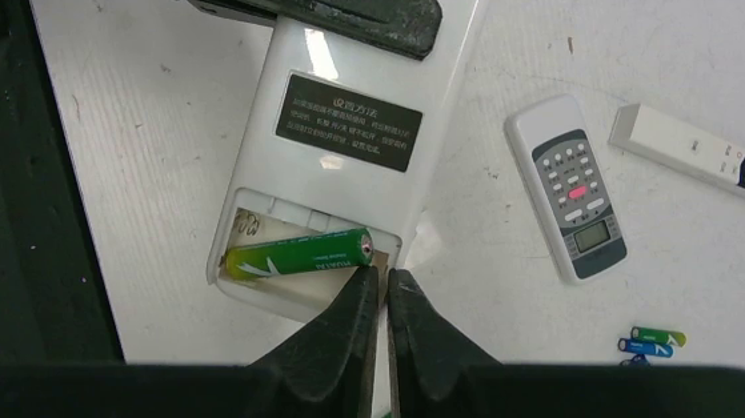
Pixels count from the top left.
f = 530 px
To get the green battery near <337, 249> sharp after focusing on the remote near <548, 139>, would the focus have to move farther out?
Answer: No
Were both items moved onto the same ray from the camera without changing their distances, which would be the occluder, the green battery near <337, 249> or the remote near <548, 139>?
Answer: The green battery
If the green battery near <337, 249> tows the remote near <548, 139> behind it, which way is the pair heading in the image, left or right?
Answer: Left
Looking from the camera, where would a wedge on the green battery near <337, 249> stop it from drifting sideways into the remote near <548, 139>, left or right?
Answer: Right
